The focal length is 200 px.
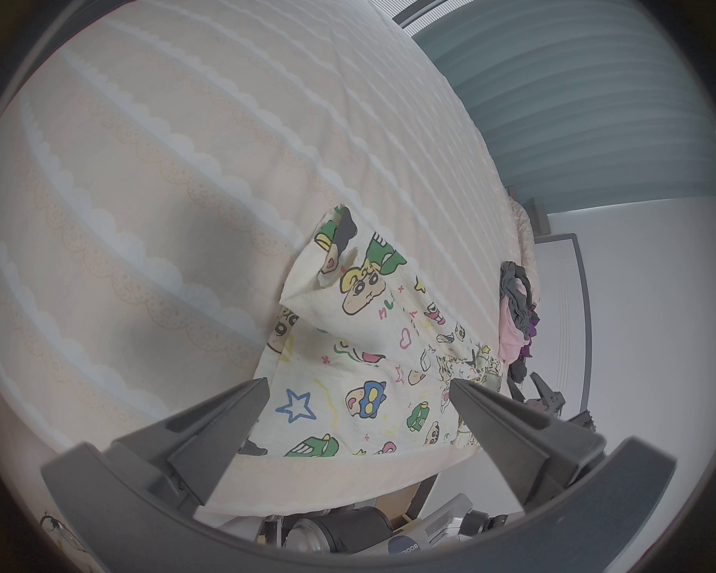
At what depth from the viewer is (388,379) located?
0.188 metres

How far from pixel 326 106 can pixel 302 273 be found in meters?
0.206

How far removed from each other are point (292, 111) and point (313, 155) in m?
0.058

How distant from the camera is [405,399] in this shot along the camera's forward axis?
211 mm

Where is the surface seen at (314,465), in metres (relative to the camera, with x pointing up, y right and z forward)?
(-0.160, -0.039, 0.136)

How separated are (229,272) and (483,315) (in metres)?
0.529

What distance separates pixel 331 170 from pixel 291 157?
43mm

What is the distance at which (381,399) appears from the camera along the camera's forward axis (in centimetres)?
18.3

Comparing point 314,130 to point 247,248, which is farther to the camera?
point 314,130

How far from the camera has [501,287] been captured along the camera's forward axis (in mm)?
583

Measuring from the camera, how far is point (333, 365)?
0.148 metres

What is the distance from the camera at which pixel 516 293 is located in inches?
22.01

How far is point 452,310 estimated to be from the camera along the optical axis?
0.326m

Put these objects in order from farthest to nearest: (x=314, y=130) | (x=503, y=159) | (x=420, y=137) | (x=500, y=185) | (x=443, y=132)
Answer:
(x=503, y=159) > (x=500, y=185) > (x=443, y=132) > (x=420, y=137) > (x=314, y=130)

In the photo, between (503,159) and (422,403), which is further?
(503,159)

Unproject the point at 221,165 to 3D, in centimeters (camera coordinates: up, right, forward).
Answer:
(9.0, -10.2, 11.5)

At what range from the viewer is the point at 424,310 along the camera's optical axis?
253mm

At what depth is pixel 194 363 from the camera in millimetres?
97

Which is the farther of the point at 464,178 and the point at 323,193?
the point at 464,178

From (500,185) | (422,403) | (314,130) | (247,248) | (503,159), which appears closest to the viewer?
(247,248)

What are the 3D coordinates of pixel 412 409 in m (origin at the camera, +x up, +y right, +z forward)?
(-0.158, 0.070, 0.224)

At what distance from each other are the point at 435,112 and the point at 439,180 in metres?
0.279

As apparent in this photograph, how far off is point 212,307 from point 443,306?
0.998 feet
